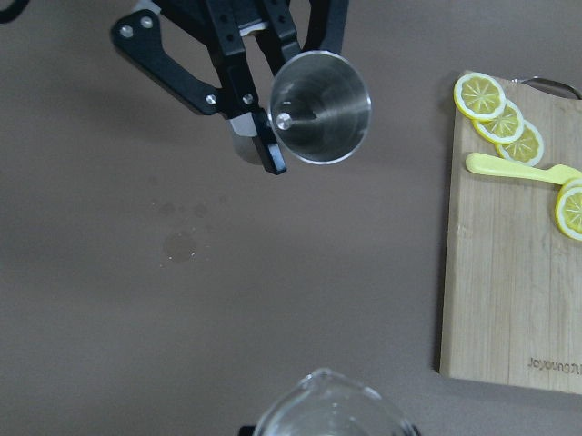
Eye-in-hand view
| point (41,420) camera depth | 13.6 in |
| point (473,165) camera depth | 17.2 in |
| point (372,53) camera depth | 18.6 in |
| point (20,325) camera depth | 14.1 in |
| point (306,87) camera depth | 8.2 in |
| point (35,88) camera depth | 15.7 in |
